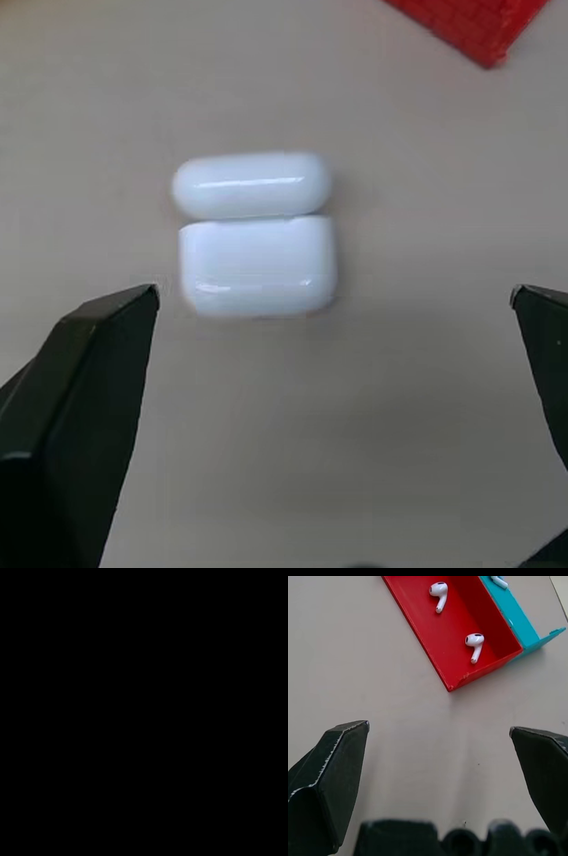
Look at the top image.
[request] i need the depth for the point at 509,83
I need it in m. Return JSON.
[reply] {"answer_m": 0.205}
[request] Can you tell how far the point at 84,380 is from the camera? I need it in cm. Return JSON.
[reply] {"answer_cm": 6.7}
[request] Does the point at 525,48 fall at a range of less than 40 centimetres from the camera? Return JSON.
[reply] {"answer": true}
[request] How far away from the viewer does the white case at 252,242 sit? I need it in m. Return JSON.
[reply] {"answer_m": 0.175}
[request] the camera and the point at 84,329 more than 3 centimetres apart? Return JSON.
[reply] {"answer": true}
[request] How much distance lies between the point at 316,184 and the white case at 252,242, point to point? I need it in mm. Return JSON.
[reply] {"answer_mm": 28}
